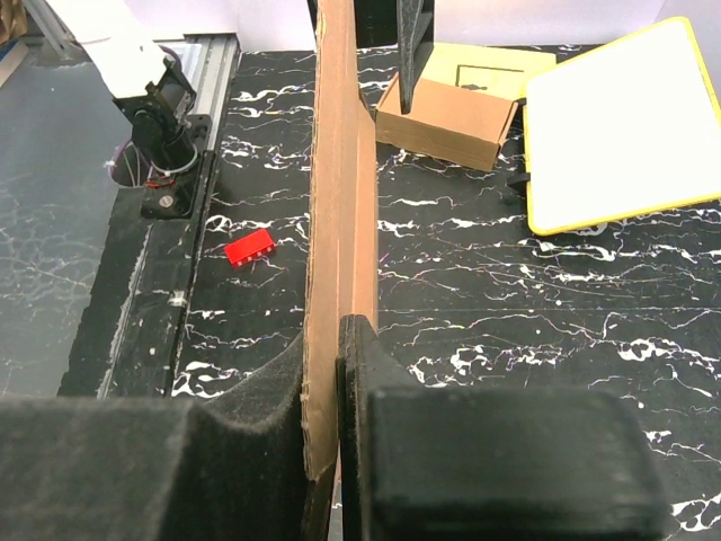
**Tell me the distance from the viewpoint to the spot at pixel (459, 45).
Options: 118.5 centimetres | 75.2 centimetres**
75.2 centimetres

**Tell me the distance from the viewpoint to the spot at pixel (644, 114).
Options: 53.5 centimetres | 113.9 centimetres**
53.5 centimetres

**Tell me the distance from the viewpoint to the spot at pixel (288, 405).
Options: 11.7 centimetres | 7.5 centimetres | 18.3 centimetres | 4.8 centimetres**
7.5 centimetres

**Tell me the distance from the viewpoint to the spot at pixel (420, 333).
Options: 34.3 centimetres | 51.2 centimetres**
51.2 centimetres

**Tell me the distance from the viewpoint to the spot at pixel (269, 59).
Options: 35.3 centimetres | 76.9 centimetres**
76.9 centimetres

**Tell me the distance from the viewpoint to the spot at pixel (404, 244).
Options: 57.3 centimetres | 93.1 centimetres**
57.3 centimetres

